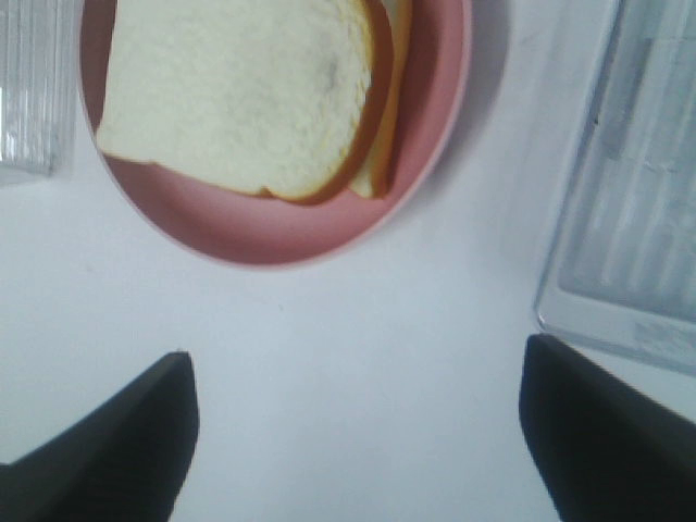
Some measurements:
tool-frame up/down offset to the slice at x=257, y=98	up by 0.046 m
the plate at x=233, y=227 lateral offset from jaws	left by 0.058 m
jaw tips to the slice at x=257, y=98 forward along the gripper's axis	0.136 m
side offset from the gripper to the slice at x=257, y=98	left by 0.036 m
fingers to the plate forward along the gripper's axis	0.177 m
